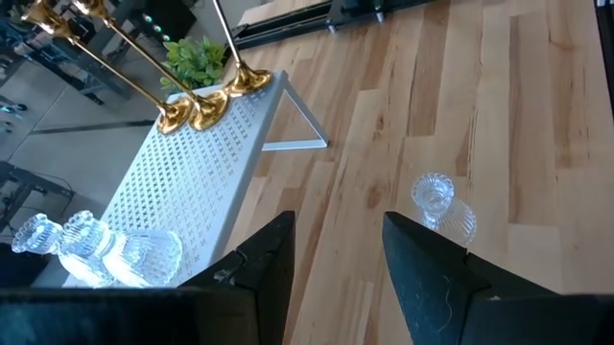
### If the camera turned toward the gold candle stick holder at (209, 104) and badly overshot, from which edge of the view would the gold candle stick holder at (209, 104) leave, left or right?
right

### If the arm reached for the image centre instead of the gold candle stick holder at (209, 104), which way would it need to shift to reach the gold candle stick holder at (209, 104), right or left?
left

### If the tall brass candle holder at (41, 15) gets towed away from the middle of the image, which side goes last, right or left?
right

